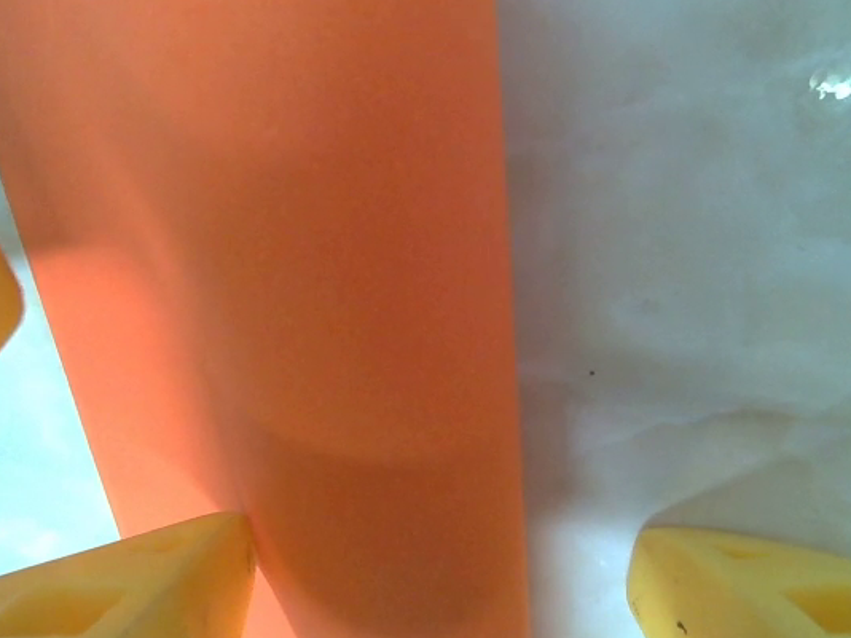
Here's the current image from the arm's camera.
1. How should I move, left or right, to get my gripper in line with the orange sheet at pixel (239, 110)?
Left
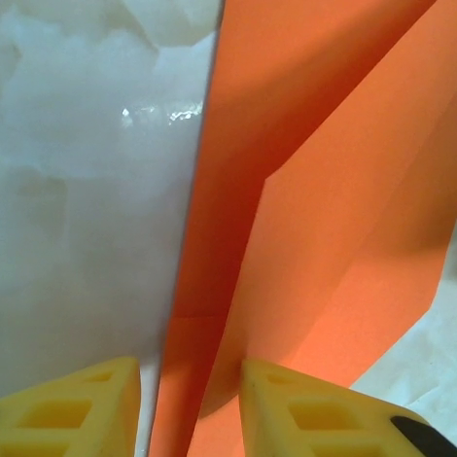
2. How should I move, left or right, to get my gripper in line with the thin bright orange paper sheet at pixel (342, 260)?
Right
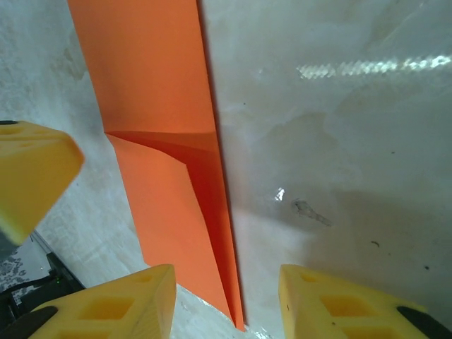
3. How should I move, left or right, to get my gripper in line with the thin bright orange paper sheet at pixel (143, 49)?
Left
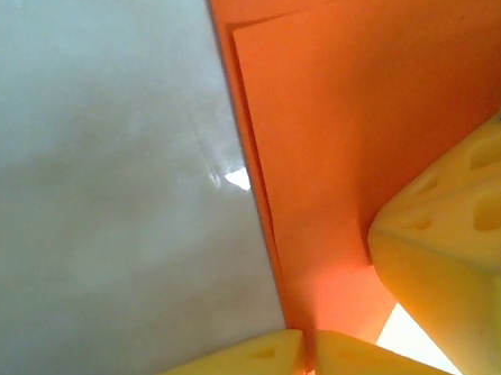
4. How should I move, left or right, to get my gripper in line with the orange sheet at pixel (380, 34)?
Right
